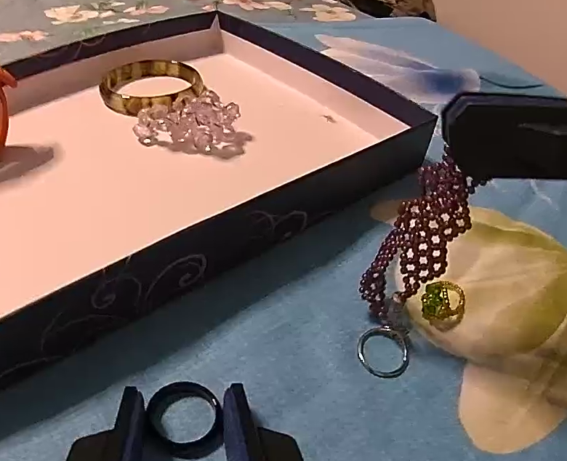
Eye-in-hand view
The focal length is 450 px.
Of the point at x=182, y=69 and the point at x=59, y=266, which lies nearer to the camera? Tell me briefly. That would be the point at x=59, y=266.
How far into the scene is the point at x=211, y=129, counting from the camera? Tell me briefly. 215 mm, roughly.
100 mm: is the point at x=557, y=233 farther than that from the camera? yes
Need depth of the point at x=435, y=382 from the camera. Tell me briefly. Approximately 144 mm.
How much distance separates the camera from the point at x=20, y=385? Tell me briefly. 114 mm, roughly.
